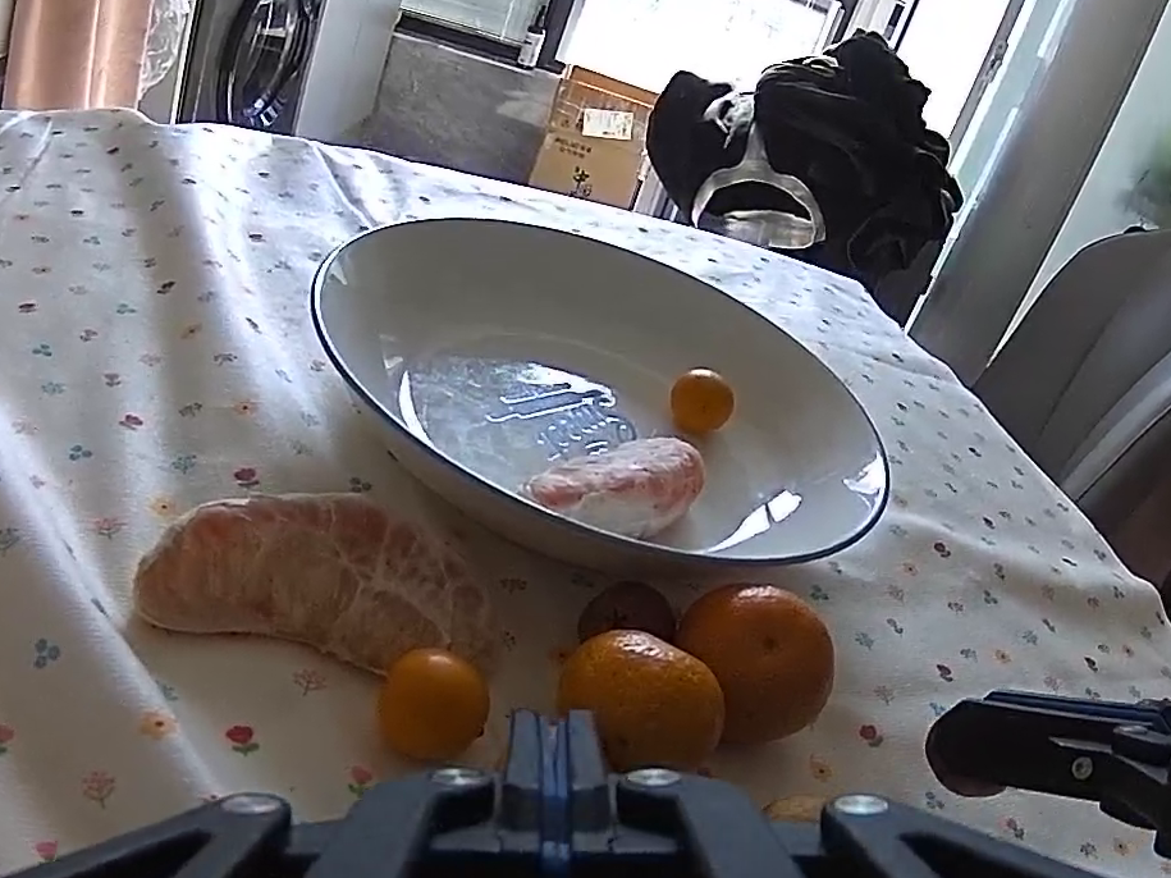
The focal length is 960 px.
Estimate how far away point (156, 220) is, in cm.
37.0
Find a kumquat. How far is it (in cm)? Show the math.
Position in the image: (434, 704)
Edges: (406, 759), (458, 656)
Apparent size = √((458 − 406)² + (759 − 656)²) = 115 px
True size ≈ 2.6 cm
Distance from the camera = focal length × true size / apparent size = 960 × 2.6 / 115 = 21.7 cm
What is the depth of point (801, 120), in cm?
118.9
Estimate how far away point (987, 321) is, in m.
1.312
